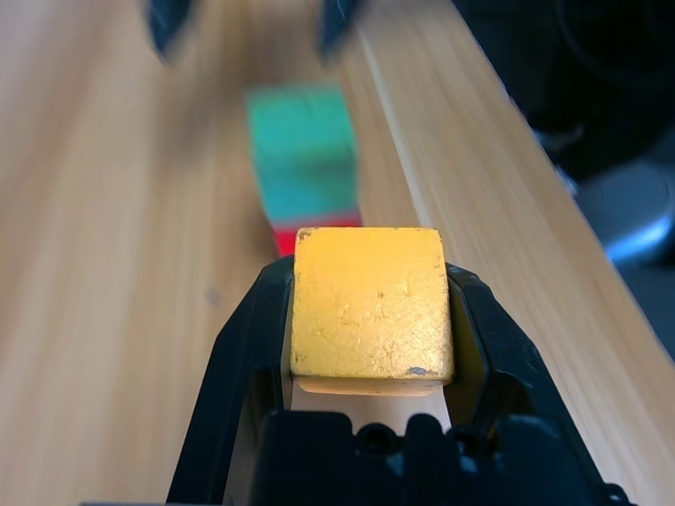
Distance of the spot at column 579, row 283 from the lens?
22.4 centimetres

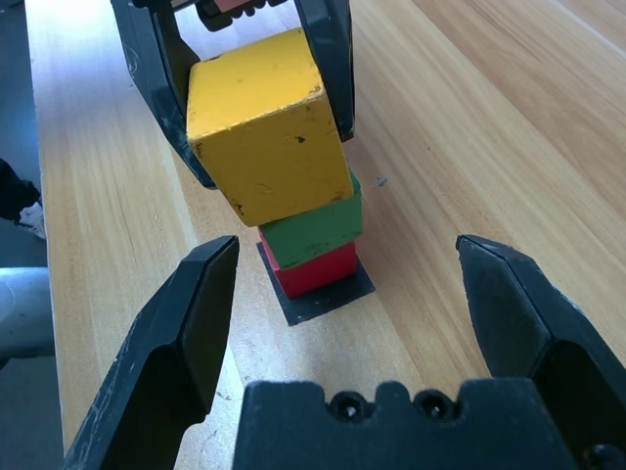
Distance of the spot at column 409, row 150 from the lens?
24.9 centimetres

